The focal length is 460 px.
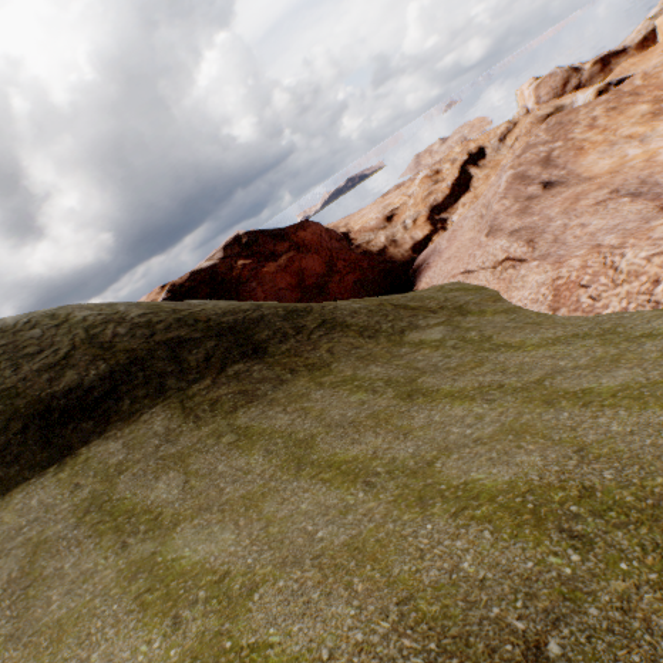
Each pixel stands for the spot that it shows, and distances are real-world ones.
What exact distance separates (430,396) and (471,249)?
49.6 feet

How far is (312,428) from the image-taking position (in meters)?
9.69

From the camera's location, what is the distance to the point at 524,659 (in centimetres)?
323

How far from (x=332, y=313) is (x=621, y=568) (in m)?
13.7

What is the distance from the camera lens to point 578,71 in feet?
214

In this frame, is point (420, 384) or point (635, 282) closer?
point (420, 384)

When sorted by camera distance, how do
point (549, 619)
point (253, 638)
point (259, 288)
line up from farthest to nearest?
point (259, 288) > point (253, 638) > point (549, 619)

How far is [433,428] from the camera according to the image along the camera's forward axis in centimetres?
818

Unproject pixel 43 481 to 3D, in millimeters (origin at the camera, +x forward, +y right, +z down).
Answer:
(10156, -6852, 3571)

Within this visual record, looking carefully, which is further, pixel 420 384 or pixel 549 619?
pixel 420 384

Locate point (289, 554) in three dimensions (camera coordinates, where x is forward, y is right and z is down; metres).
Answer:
(5.50, -0.53, 2.77)

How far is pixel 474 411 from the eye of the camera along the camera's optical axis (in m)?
8.31

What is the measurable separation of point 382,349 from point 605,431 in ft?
26.7

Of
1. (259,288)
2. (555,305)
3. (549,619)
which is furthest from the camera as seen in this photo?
(259,288)

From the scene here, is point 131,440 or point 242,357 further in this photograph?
point 242,357

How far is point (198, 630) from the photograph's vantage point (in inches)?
183

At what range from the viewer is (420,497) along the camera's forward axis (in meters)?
5.95

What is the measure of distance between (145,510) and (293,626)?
5.27m

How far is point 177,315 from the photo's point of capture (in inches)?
648

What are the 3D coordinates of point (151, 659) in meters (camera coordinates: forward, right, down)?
(4.46, -1.88, 3.42)

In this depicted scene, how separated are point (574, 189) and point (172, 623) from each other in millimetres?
22324

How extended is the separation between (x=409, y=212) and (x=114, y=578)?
44.8 m

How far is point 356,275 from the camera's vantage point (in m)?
33.9
